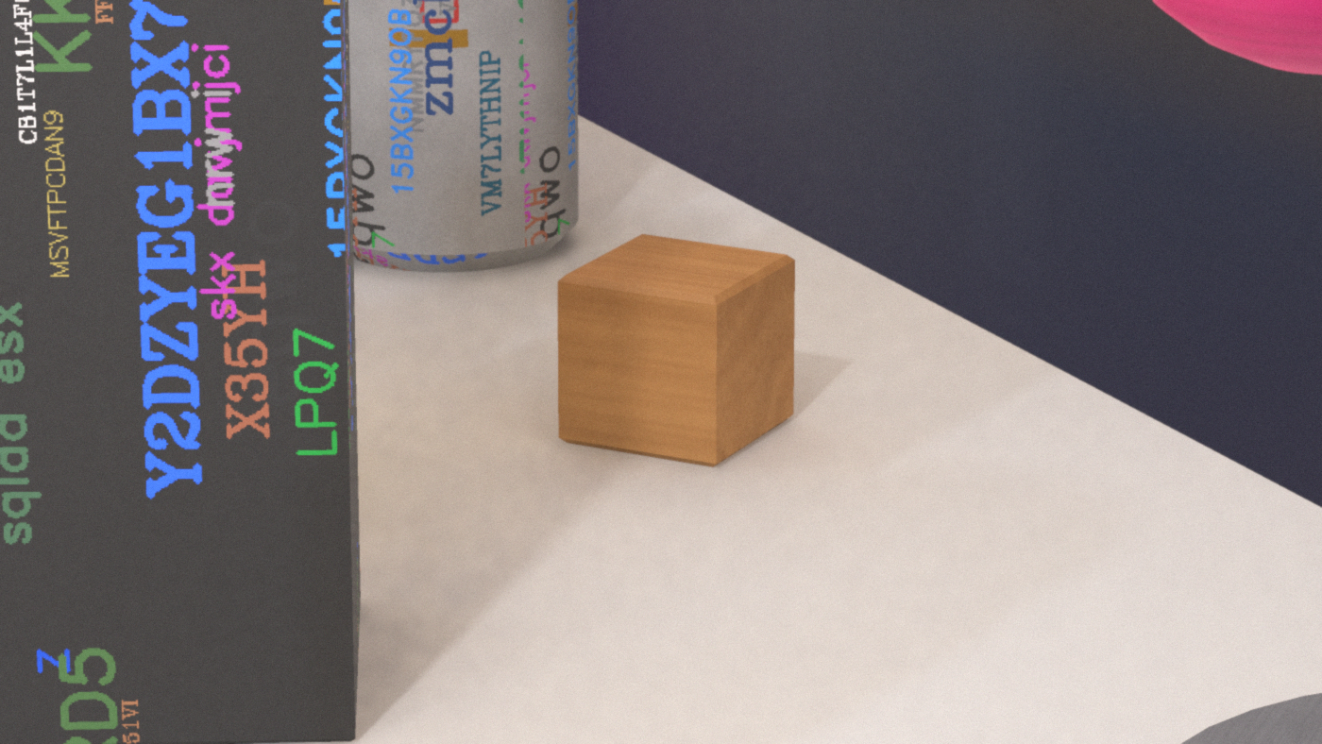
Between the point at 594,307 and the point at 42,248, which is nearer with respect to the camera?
the point at 42,248

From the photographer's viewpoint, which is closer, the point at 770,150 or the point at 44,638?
the point at 44,638

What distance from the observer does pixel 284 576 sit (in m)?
0.793

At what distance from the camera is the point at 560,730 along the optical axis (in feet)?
2.655

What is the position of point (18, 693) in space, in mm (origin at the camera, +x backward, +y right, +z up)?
(-797, -111, -56)

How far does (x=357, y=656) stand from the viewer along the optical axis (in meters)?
0.832

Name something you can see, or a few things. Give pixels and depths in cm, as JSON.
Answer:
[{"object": "cube", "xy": [676, 349], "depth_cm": 94.0}]

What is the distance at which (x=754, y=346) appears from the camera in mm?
952

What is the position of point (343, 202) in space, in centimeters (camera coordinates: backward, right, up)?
(-77.4, -5.3, 2.8)

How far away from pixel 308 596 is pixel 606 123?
70.7cm

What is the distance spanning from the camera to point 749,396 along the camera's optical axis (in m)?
0.953

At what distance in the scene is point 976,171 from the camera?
1.275 metres

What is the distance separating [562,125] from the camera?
3.542 feet

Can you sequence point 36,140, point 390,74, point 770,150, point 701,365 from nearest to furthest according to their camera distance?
point 36,140 < point 701,365 < point 390,74 < point 770,150

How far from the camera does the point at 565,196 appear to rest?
1.086 metres

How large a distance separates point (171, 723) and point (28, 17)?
0.128m

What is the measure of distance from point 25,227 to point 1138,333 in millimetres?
495

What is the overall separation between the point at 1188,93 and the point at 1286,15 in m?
0.673
